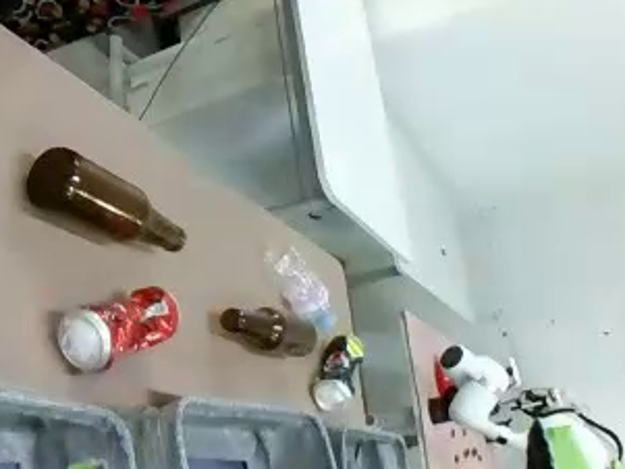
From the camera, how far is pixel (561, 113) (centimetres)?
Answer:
About 304.3 cm.
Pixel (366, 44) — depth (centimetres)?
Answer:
Estimated at 203.9 cm.
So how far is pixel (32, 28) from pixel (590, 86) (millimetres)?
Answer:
Around 2220 mm, point to point.
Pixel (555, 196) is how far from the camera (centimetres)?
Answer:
Around 380.8 cm.
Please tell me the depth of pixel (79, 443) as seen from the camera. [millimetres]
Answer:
About 496 mm.
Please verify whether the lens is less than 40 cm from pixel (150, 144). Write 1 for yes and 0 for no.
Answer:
0
